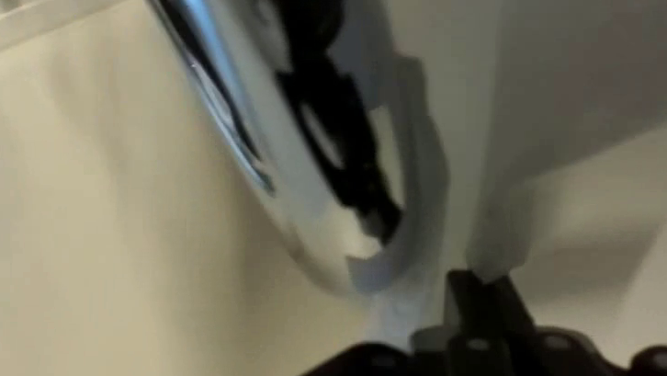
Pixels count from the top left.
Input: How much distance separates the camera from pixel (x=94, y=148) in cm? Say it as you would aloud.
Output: thirty-nine centimetres
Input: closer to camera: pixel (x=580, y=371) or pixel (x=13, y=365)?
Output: pixel (x=580, y=371)
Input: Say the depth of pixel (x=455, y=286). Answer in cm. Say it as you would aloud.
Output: sixteen centimetres
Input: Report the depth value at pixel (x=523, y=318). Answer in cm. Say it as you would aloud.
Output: fourteen centimetres
